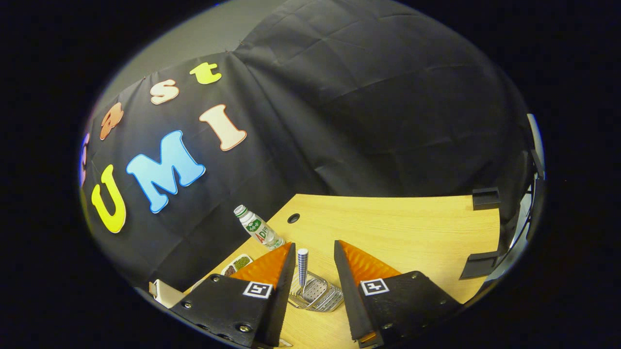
<question>Distance to the spot at pixel (x=261, y=183) exceeds distance to the spot at pixel (x=233, y=196) by how much?
[A] 0.105 meters [B] 0.181 meters [C] 0.062 meters [D] 0.309 meters</question>
<answer>A</answer>
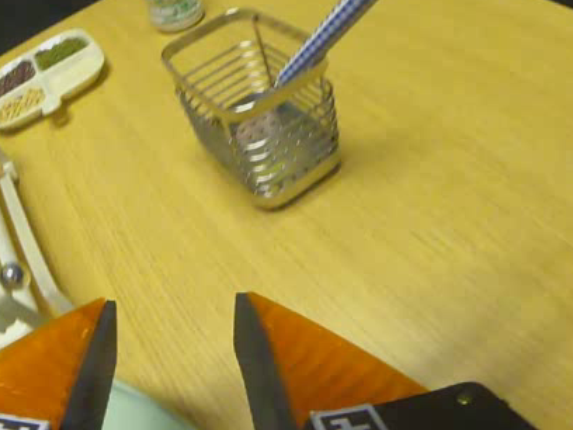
<question>Distance to the divided snack tray at pixel (x=44, y=77) exceeds distance to the blue checked handle at pixel (x=333, y=25) by how much?
[A] 0.253 meters [B] 0.126 meters [C] 0.506 meters [D] 0.063 meters</question>
<answer>A</answer>
